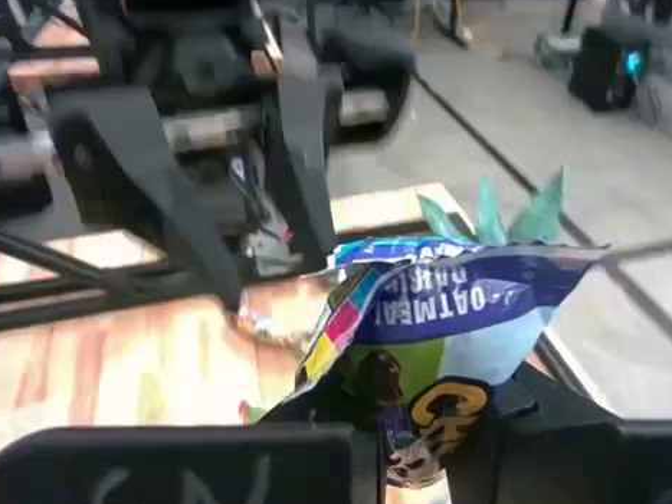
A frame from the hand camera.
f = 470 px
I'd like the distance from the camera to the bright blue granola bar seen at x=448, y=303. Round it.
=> 0.07 m
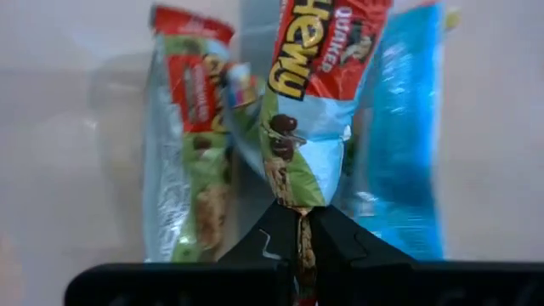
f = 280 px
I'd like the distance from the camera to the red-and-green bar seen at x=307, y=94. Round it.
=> 0.09 m
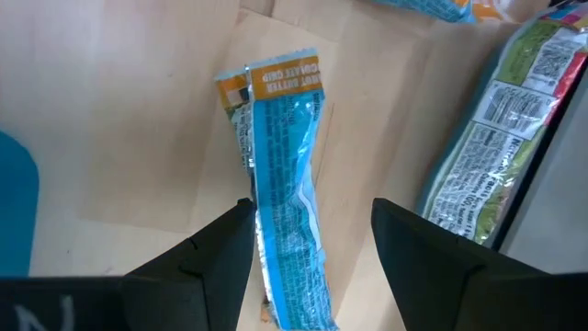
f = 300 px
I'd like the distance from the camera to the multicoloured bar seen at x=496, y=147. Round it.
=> 0.14 m
